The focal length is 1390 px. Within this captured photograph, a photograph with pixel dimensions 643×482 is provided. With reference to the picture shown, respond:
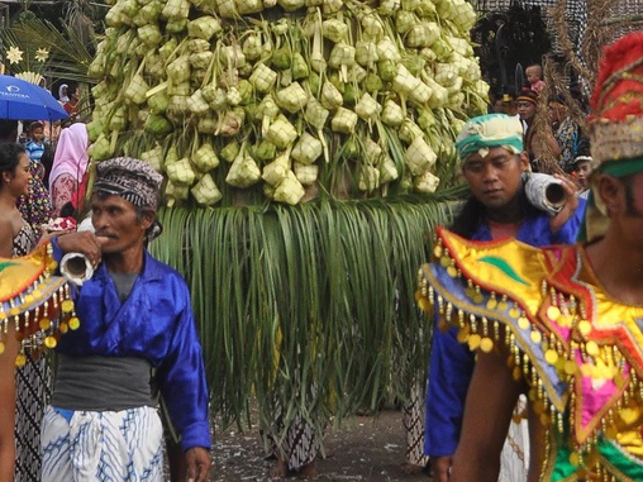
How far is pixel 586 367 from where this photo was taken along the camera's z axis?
2526mm

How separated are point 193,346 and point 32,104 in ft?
22.7

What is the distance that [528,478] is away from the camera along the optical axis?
8.93 feet

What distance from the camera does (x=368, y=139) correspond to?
4831 mm

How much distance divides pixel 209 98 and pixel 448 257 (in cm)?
220

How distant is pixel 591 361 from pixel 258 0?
2511mm

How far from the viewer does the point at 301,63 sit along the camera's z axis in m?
4.71

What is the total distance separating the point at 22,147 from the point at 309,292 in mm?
2025

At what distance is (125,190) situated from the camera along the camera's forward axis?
422 centimetres

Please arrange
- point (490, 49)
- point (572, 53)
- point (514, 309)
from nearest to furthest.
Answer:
1. point (514, 309)
2. point (572, 53)
3. point (490, 49)

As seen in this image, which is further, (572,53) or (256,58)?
(572,53)

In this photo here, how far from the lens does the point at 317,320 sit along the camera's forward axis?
15.8 ft

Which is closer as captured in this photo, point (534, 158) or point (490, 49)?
point (534, 158)

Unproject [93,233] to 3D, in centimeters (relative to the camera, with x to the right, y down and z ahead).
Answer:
(-69, -2, 417)

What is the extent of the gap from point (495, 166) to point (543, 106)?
71.7 inches

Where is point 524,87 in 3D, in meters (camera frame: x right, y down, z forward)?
(1.75, -1.32, 12.06)

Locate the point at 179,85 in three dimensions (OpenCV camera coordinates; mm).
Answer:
(-489, -535, 4753)

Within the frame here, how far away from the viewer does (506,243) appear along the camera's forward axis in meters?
2.70

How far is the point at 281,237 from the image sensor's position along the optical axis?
4.73 meters

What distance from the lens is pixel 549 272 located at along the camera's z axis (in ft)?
8.67

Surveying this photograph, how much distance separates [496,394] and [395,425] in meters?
5.04

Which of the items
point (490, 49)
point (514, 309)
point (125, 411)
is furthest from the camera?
point (490, 49)

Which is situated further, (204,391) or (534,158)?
(534,158)
